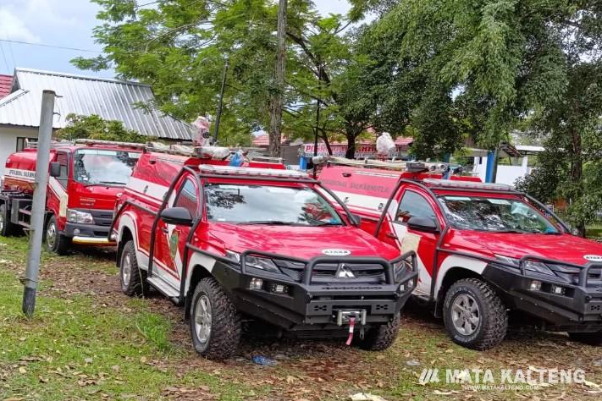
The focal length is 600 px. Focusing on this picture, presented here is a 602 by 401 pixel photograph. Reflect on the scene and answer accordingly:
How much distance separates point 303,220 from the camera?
6294 millimetres

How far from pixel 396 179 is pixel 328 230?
8.06ft

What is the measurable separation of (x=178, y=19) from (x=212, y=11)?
3.63 feet

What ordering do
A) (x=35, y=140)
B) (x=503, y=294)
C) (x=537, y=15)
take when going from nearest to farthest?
(x=503, y=294) < (x=537, y=15) < (x=35, y=140)

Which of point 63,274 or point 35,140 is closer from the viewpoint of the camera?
point 63,274

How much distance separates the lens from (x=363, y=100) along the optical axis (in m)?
16.8

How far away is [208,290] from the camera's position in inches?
212

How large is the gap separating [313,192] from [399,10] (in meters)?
8.36

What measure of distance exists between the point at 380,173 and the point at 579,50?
21.5 ft

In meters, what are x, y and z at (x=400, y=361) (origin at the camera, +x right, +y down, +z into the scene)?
(0.98, 1.59, 5.92)

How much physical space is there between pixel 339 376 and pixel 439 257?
7.41 feet

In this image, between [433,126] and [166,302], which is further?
[433,126]

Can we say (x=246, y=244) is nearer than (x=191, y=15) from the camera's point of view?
Yes

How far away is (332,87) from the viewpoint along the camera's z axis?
16.3 metres

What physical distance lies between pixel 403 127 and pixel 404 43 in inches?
153

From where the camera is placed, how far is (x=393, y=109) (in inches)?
648

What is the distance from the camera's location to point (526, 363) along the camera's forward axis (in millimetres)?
6182

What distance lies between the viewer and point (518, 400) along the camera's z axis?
17.0 ft

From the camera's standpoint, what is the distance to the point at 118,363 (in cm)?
521

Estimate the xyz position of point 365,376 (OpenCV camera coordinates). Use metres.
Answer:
(0.58, 1.59, 5.44)

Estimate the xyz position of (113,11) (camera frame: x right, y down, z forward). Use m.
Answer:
(-5.72, -5.78, 18.29)

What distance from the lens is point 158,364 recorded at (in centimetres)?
529

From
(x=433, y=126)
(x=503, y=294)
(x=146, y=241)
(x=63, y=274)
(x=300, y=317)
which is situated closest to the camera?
(x=300, y=317)
